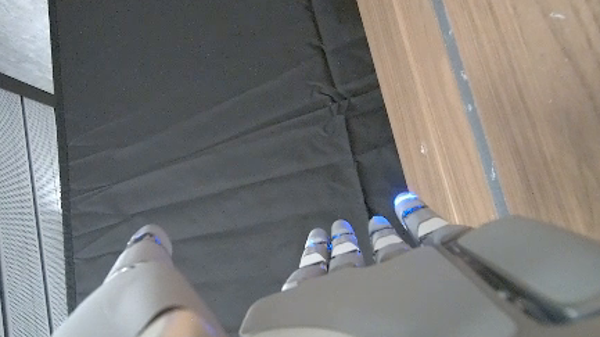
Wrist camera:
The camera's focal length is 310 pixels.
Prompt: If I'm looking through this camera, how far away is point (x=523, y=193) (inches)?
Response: 8.7in.

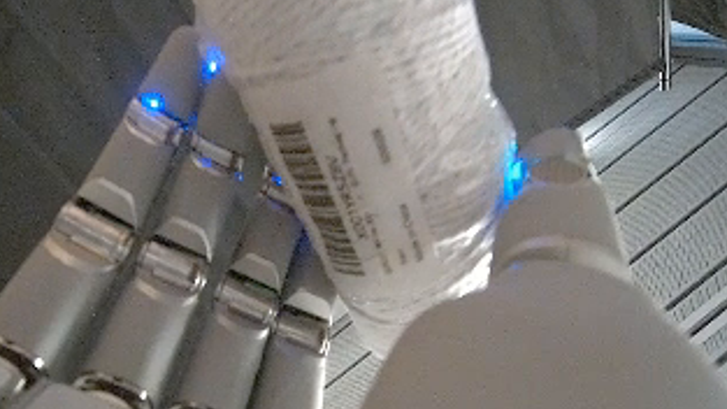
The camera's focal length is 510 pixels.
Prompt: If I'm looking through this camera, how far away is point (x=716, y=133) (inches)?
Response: 85.3in.

